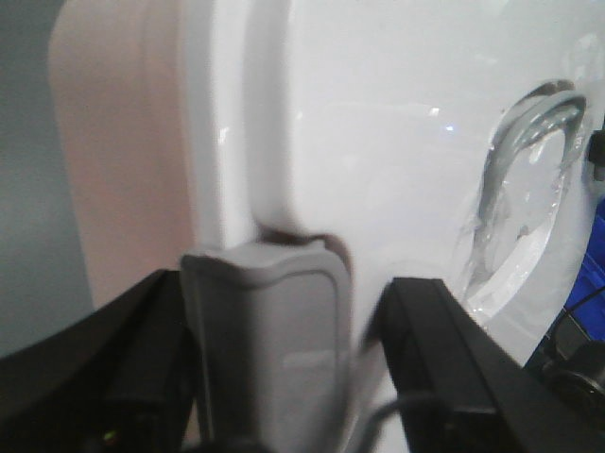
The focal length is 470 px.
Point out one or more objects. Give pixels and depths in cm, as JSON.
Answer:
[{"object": "grey latch", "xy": [265, 349], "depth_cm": 8.8}]

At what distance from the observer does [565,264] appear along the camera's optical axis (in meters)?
0.34

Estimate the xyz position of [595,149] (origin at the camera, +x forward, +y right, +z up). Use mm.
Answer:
(282, 183, 34)

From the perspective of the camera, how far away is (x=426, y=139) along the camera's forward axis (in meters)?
0.12

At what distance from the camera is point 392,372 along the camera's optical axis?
0.345 ft

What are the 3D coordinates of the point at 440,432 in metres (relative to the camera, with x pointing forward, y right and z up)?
(0.074, 0.024, -0.036)

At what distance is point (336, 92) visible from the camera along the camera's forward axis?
8.9cm

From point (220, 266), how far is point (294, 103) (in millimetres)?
32

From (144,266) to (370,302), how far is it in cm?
5.7

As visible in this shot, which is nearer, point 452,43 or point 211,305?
point 211,305

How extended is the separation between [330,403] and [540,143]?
5.55 inches

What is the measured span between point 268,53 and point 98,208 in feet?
0.22

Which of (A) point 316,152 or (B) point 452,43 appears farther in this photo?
(B) point 452,43

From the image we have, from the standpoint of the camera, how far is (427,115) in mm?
119

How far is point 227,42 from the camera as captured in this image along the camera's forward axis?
0.255 feet

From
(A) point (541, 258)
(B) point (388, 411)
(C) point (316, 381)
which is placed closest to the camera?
(C) point (316, 381)

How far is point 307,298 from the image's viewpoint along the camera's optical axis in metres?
0.09

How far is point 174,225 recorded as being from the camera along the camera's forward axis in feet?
0.32
